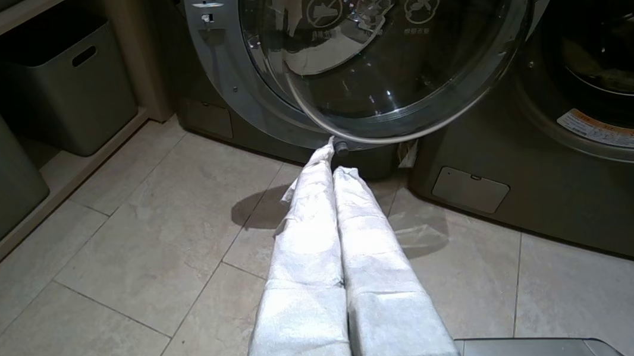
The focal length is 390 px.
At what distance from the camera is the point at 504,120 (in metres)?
0.844

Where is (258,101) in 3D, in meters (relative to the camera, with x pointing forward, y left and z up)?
(0.631, 0.096, 0.123)

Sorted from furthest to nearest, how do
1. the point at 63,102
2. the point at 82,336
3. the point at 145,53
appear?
1. the point at 145,53
2. the point at 63,102
3. the point at 82,336

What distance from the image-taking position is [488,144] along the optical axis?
2.918 ft

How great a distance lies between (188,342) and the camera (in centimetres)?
80.0

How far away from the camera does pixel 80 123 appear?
100.0 centimetres

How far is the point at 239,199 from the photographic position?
3.496ft

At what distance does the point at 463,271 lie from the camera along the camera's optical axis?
0.952 meters

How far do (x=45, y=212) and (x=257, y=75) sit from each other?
0.767 m

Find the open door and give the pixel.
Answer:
(379, 53)

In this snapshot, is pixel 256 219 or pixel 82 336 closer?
pixel 82 336

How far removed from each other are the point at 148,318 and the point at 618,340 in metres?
1.027

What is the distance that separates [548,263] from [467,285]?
0.736ft

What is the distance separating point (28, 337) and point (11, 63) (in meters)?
0.611

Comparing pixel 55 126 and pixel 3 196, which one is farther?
pixel 55 126

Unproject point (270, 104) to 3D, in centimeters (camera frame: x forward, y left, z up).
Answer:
(63.2, 7.6, 11.8)

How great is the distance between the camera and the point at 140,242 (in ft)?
3.137

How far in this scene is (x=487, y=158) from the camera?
916 mm
